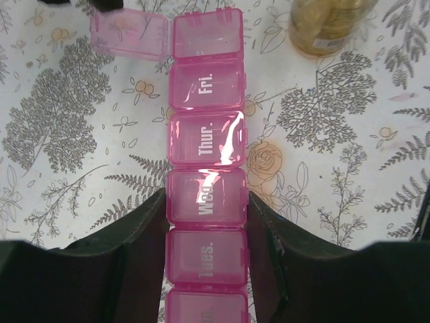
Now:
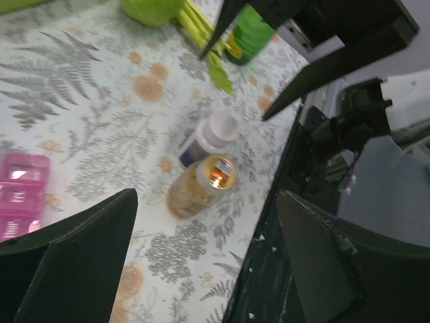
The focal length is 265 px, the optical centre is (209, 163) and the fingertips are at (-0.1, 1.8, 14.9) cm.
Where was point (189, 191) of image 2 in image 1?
out of view
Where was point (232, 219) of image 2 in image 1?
[420, 31]
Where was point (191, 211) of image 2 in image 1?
[335, 35]
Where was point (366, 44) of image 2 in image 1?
out of view
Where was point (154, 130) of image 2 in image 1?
out of view
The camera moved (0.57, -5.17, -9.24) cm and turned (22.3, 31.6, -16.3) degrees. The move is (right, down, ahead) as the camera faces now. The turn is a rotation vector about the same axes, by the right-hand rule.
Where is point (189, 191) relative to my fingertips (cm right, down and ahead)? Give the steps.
Same point in image 1: out of view, so can't triangulate
Depth ~ 27.1 cm
Right of the camera = (x - centre x) * depth / focal length = (189 - 209) * 27.1 / 265 = -2.0 cm
Down from the camera = (y - centre y) * depth / focal length = (191 - 163) * 27.1 / 265 = 2.9 cm
Offset = (right, down, depth) - fingertips = (-2.0, 2.9, 27.1) - (-0.1, 1.8, 14.9) = (-1.9, 1.1, 12.2) cm
Is that point where the fingertips would close? no
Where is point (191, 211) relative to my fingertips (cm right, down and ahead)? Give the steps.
Same point in image 1: (335, 35)
Lens distortion: small
Corrected for the turn = (335, 35) rotated by (-22.3, -31.6, 16.3) degrees = (189, 168)
Disparity in y = 168 - 211 = -43 px
Pixels from centre = 168 - 163 = 5 px
Depth = (focal length * move down - pixels from centre * move ahead) / disparity = (265 * (-5.17) - 5 * (-9.24)) / (-43) = (-1370.05 - (-46.2)) / (-43) = -1323.85 / (-43) = 30.8 cm
Right of the camera = (x - centre x) * depth / focal length = (191 - 209) * 30.8 / 265 = -2.1 cm
Down from the camera = (y - centre y) * depth / focal length = (211 - 163) * 30.8 / 265 = 5.6 cm
Offset = (right, down, depth) - fingertips = (-2.1, 5.6, 30.8) - (-0.1, 1.8, 14.9) = (-2.0, 3.8, 15.9) cm
Is that point where the fingertips would close? no
